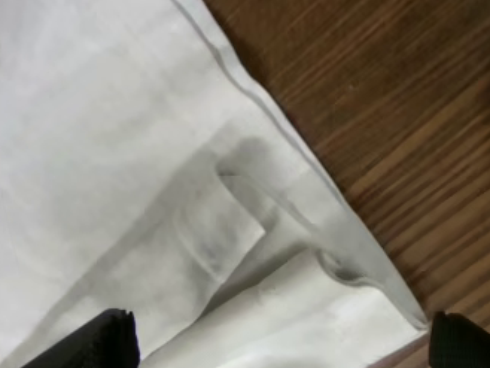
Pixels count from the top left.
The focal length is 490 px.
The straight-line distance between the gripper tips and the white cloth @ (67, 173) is 5.2 inches.
